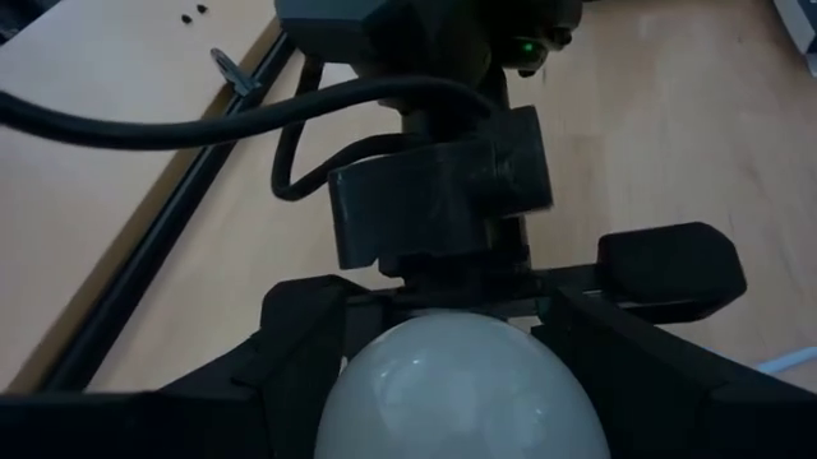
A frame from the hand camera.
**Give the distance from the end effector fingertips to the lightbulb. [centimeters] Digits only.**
4.0

